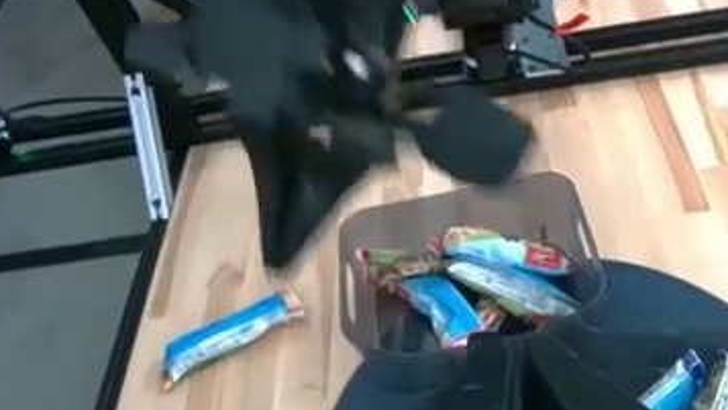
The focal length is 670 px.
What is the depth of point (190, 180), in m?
0.733
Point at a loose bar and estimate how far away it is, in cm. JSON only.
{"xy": [231, 335], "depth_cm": 57.0}
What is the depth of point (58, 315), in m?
1.748
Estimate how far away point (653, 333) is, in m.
0.528
